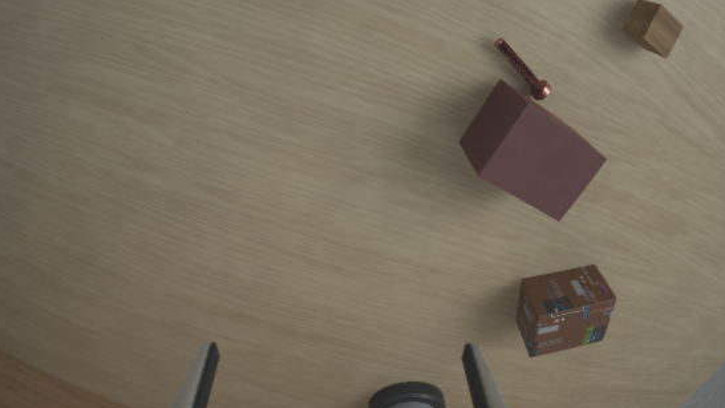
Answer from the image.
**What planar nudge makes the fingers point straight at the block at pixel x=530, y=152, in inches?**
Go 4.7 in right and 0.5 in up.

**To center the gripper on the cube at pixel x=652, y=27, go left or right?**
Going by the photo, right.

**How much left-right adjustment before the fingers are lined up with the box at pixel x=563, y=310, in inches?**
Roughly 7.5 in right for the box at pixel x=563, y=310.

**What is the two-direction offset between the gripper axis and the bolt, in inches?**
I'd say 4.9 in right and 2.1 in up.

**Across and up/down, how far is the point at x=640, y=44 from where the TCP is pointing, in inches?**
8.9 in right and 3.3 in up to line up with the point at x=640, y=44.

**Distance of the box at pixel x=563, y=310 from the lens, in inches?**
The depth is 13.0 in.

